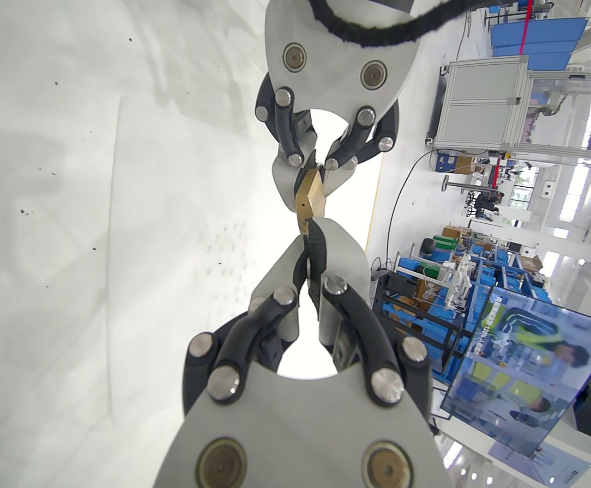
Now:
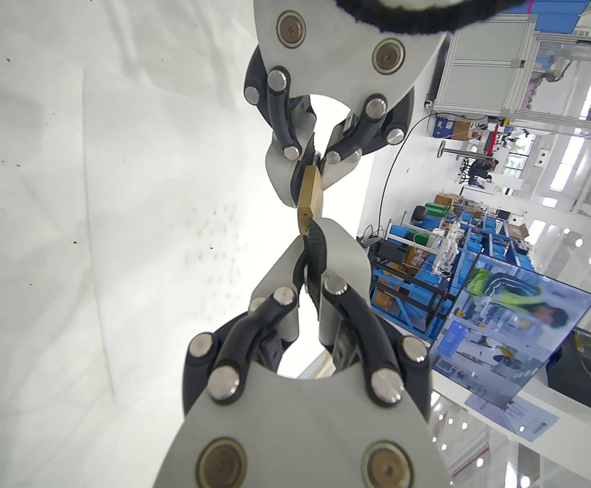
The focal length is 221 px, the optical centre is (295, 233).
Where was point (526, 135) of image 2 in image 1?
[529, 167]
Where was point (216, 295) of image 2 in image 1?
[222, 313]
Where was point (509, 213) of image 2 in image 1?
[520, 245]
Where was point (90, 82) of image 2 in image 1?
[125, 106]
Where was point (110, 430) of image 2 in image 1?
[103, 452]
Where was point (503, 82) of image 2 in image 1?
[501, 118]
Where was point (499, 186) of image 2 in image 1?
[507, 218]
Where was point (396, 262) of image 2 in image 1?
[407, 296]
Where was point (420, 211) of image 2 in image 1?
[429, 244]
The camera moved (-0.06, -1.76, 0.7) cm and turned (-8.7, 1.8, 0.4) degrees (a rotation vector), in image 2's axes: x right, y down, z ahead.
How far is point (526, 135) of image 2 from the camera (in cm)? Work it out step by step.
Same point in image 1: (529, 167)
Lens distortion: too large to triangulate
Estimated depth: about 485.3 cm
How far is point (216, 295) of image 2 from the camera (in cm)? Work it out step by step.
Same point in image 1: (222, 313)
Lens distortion: small
Without the rotation = (222, 313) rotated by (8.7, -1.8, -0.4) degrees = (218, 278)
Parallax in y = 278 - 295 = -17 px
Pixels from centre = 278 - 233 = 45 px
Depth = (focal length * move down - pixels from centre * move ahead) / parallax = (221 * (-1.76) - 45 * 0.7) / (-17) = (-388.96 - 31.5) / (-17) = -420.46 / (-17) = 24.7 cm
